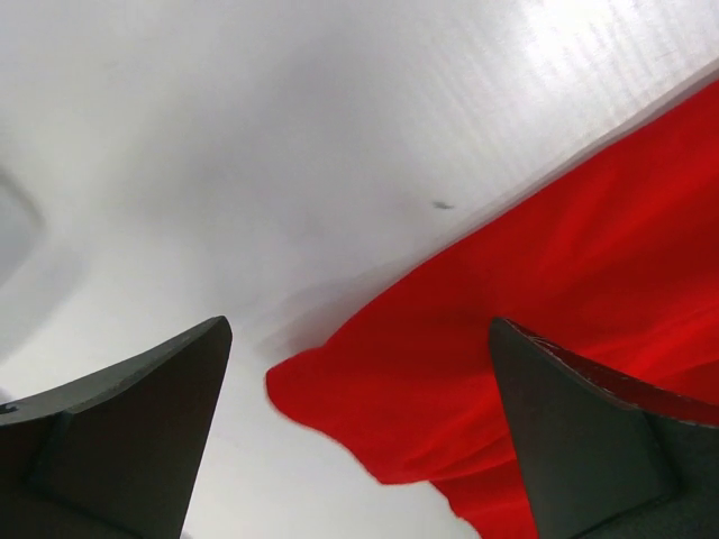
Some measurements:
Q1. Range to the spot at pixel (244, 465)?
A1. 26.3cm

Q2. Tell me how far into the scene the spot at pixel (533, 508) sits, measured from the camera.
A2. 11.4cm

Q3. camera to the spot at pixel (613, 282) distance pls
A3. 14.8cm

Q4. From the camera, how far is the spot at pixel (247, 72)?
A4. 14.6cm

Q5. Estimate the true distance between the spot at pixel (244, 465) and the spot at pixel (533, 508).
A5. 19.6cm

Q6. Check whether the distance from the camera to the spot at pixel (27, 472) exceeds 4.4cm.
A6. yes

